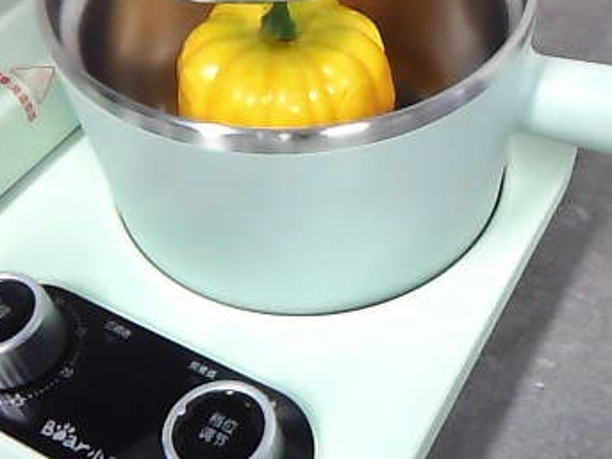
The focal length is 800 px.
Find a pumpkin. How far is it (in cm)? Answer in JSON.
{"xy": [286, 63], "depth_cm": 28.5}
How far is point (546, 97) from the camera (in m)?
0.262
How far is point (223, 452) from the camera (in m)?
0.231
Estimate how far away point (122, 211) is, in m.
0.284
